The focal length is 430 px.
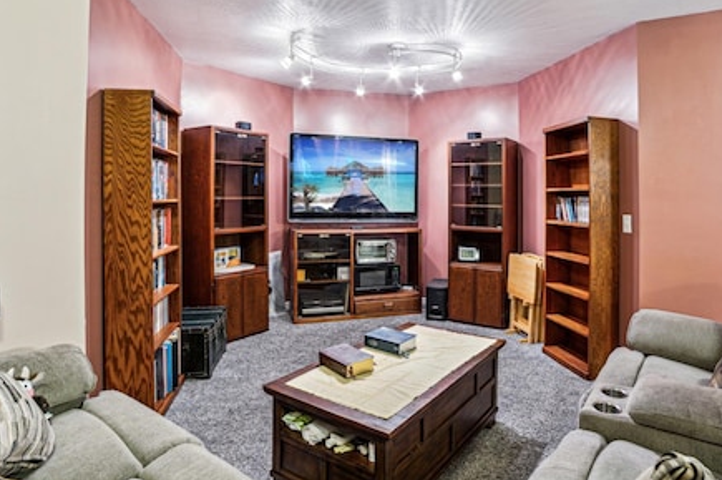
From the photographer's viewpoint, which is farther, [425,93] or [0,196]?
[425,93]

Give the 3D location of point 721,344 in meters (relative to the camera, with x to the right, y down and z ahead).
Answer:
(1.92, 0.55, 2.09)

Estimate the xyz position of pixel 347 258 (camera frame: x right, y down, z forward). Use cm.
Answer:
(-11, 18, 475)

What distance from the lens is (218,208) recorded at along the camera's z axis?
14.2ft

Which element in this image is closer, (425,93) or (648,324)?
(648,324)

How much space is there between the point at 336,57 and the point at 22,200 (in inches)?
101

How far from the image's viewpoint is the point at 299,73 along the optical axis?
4.40 m

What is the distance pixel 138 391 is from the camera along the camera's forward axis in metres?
2.64

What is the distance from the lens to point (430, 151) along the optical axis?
16.7 feet

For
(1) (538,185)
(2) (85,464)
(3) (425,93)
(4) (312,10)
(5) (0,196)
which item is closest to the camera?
(2) (85,464)

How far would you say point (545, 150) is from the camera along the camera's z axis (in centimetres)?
366

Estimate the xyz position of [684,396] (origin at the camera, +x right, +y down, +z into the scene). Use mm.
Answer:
(1229, 588, 1519)

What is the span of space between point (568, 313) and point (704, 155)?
1.72 metres

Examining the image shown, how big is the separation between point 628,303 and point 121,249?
3.41 meters

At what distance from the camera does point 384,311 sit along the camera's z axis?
4837mm

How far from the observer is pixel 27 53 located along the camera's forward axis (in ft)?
7.23

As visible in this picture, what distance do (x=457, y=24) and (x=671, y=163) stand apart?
1.80 m

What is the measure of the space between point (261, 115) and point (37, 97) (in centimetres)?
263

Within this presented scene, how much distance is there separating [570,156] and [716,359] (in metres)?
1.79

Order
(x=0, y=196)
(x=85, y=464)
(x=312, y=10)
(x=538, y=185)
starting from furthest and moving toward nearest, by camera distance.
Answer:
(x=538, y=185)
(x=312, y=10)
(x=0, y=196)
(x=85, y=464)

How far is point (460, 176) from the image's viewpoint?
466 cm

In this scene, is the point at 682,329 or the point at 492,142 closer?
the point at 682,329

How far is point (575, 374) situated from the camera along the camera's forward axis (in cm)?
318
